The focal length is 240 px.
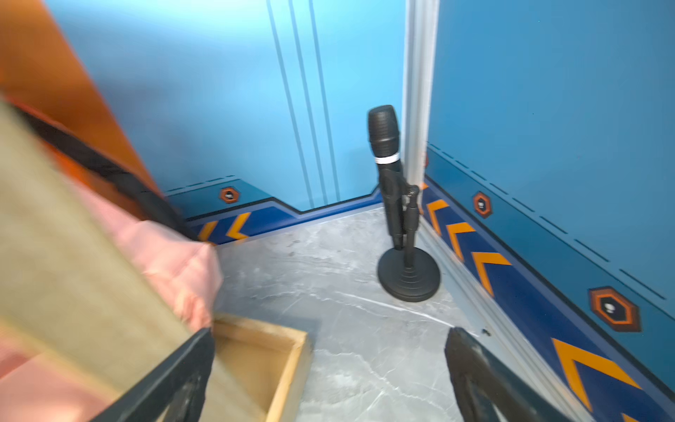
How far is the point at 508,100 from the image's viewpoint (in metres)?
0.32

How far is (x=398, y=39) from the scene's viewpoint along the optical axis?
1.573 feet

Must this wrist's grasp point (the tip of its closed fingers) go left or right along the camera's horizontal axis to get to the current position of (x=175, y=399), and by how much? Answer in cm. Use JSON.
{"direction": "left", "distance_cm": 5.2}

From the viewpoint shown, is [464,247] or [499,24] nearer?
[499,24]

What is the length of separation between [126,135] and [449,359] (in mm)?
604

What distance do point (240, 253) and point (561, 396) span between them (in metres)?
0.59

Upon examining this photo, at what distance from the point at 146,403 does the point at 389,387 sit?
341 millimetres

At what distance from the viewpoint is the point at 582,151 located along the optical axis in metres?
0.24

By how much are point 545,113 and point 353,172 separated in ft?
1.27

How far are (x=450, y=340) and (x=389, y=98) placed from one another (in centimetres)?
53.0

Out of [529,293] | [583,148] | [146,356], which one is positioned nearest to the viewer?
[146,356]

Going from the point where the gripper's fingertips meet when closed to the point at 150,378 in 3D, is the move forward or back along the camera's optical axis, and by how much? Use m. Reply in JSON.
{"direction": "back", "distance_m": 0.027}

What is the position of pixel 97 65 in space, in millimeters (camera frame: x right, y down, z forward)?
(-393, -222, 397)

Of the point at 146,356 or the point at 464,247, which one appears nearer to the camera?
the point at 146,356

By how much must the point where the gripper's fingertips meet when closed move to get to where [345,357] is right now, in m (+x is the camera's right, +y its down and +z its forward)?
(0.021, 0.162, 0.263)

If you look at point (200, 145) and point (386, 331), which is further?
point (200, 145)

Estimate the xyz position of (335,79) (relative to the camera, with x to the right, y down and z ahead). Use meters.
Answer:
(0.011, -0.247, 0.493)

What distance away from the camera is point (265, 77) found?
0.46 metres

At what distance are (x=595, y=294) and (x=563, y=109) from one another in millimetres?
194

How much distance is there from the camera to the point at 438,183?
1.724ft

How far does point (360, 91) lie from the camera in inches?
20.31

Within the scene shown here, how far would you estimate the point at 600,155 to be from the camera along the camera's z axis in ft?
0.76

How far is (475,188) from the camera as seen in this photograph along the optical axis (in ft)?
1.36

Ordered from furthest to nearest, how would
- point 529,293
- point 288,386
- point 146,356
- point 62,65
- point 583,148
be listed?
point 62,65 → point 529,293 → point 288,386 → point 583,148 → point 146,356

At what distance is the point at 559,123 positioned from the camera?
261mm

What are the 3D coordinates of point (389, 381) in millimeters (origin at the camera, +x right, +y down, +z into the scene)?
(82, 225, 327)

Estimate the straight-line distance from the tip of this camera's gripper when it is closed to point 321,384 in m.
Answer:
0.30
